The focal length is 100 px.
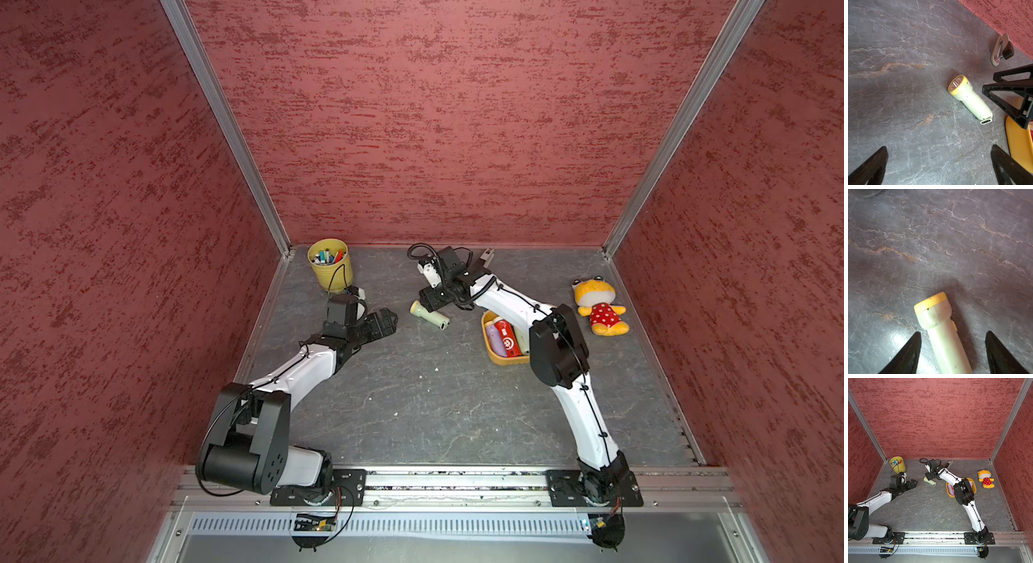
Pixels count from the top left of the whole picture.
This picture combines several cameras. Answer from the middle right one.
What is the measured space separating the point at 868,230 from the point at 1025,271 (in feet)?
0.938

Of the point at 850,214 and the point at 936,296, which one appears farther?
the point at 850,214

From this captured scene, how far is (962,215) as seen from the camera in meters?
0.177

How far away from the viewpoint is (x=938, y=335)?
12.6 cm

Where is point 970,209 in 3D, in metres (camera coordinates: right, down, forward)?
(0.054, -0.118, 0.175)

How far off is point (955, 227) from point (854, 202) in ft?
0.711

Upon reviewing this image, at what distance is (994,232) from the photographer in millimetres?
162

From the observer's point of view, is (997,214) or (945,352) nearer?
(945,352)

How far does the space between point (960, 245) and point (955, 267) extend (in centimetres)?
3.7

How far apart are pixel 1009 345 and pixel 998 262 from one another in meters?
0.115

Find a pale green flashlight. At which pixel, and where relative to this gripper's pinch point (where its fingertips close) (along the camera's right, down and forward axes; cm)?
(944, 340), offset (-0.5, 1.6, 2.9)

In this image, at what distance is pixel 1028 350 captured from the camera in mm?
134

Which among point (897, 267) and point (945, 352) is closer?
point (945, 352)

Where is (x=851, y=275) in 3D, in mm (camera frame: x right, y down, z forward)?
(-162, -10, 209)

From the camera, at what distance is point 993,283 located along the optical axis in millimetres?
154

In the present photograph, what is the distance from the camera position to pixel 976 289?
0.158 metres

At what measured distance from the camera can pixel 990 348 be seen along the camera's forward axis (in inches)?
3.43

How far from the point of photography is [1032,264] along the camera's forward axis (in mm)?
144
